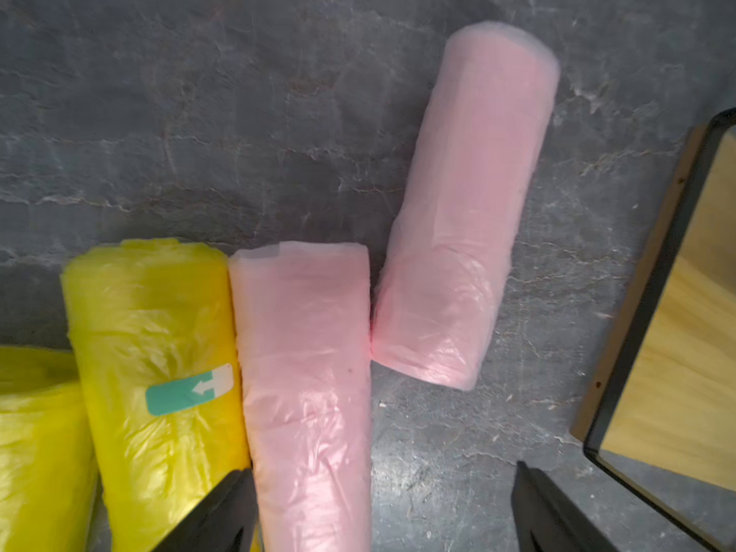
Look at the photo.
[request] Sideways move to line up with the pink roll located at column 447, row 267, please. Answer in cm.
[reply] right by 2.7
[request] Forward gap along the gripper's pointing direction between gripper tips and the glossy yellow roll located at column 146, row 293? Answer in cm. Just the number.
[reply] 3.9
[request] Project the fingertip-to-pink roll located at column 447, row 267 vector onto the approach axis: how long is it? Answer in cm. Just the number.
[reply] 6.5
